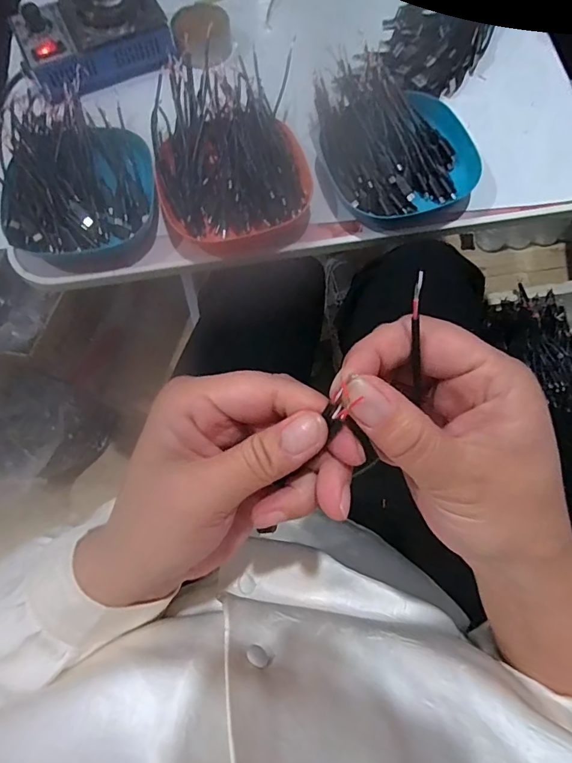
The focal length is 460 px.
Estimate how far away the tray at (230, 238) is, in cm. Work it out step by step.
Opposite edges: (167, 227), (310, 170)
Physical size ~ 14.9 cm
Apparent size = sqrt((310 - 167)**2 + (227 - 170)**2) = 154 px
Distance from the camera = focal length * physical size / apparent size = 460 * 14.9 / 154 = 44.5 cm
